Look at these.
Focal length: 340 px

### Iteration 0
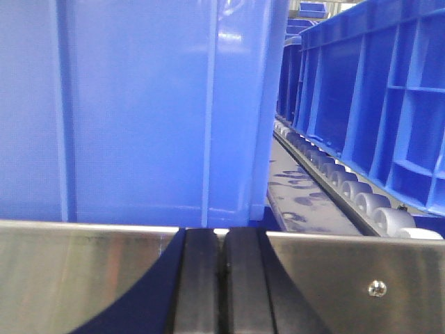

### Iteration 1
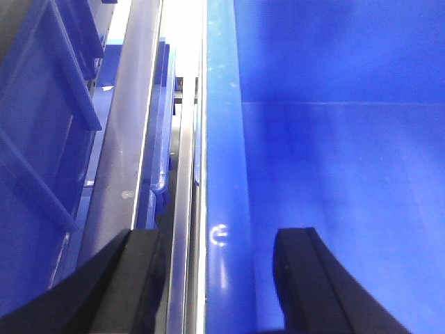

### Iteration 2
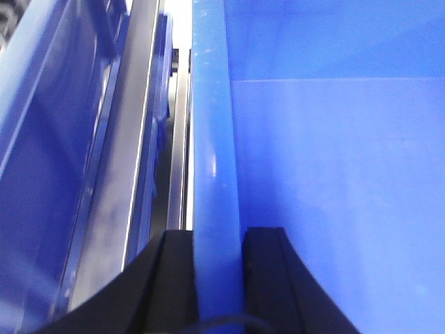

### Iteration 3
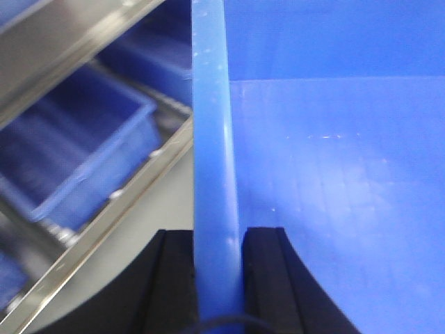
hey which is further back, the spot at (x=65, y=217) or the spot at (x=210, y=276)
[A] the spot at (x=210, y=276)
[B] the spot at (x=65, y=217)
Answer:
[B]
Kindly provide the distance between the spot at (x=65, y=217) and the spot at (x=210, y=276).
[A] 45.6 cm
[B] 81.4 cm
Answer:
[B]
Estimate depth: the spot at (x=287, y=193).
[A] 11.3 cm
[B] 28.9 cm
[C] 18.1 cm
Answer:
[B]
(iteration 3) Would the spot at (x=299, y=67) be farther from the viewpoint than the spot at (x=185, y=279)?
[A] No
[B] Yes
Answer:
[B]
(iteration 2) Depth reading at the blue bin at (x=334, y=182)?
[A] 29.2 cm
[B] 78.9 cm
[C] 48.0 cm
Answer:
[A]
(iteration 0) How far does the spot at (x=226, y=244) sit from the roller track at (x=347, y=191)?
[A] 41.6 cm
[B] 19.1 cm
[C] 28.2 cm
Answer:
[C]
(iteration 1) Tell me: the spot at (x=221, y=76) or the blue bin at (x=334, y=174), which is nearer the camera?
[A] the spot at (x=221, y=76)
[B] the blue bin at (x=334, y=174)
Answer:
[A]
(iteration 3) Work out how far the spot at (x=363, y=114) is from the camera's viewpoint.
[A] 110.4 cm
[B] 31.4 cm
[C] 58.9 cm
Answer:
[B]
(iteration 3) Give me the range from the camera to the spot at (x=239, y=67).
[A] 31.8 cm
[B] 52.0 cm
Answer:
[A]
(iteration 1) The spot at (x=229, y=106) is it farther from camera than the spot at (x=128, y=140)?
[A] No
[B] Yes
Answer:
[A]
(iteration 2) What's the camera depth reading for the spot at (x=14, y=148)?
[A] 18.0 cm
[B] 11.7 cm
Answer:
[A]
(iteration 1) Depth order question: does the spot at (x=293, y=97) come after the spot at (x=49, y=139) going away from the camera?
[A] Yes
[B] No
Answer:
[A]
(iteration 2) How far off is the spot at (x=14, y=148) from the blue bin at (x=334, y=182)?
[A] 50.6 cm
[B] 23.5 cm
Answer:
[B]
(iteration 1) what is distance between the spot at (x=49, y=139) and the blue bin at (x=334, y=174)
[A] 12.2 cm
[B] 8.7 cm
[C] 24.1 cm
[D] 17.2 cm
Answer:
[C]
